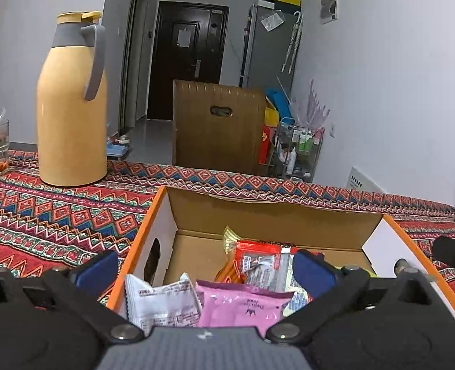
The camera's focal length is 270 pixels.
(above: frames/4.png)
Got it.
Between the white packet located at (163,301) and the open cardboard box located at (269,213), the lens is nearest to the white packet.
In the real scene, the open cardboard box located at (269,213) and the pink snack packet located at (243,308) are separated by 0.18 m, point to point.
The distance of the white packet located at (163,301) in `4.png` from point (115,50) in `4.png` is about 3.17 m.
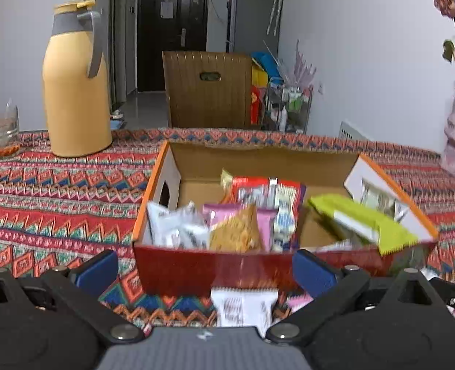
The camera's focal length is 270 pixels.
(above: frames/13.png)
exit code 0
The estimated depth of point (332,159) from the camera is 0.43 m.
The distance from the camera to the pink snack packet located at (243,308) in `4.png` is 0.19 m.
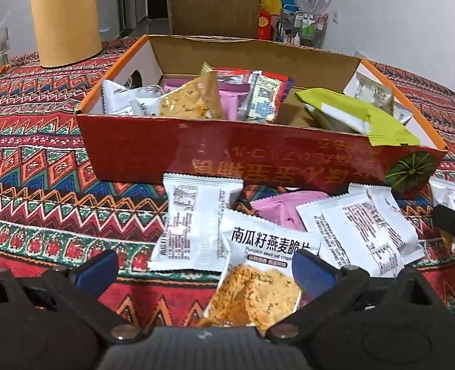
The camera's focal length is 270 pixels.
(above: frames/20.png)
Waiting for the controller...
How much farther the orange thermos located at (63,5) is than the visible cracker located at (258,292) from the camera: 0.21 m.
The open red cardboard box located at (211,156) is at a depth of 0.20 m.
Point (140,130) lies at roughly 0.18 m from the camera.
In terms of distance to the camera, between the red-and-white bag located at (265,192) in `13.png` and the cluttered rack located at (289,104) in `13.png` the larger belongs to the cluttered rack.
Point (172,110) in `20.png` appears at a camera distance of 0.19 m.
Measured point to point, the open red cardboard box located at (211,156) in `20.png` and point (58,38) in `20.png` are 0.44 m apart.
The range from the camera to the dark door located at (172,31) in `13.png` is 4.08 m.
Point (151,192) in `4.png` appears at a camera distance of 0.47 m.
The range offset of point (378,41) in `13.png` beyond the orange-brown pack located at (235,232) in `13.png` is 0.87 m.
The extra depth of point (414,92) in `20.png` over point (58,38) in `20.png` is 0.11 m.
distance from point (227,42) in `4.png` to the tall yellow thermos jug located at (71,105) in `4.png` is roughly 4.48 m
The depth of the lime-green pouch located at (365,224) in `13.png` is 0.26 m.
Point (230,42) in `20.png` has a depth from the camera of 0.35 m.
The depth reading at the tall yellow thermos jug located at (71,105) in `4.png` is 0.38 m.
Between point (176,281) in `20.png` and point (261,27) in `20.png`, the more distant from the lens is point (261,27) in `20.png`.
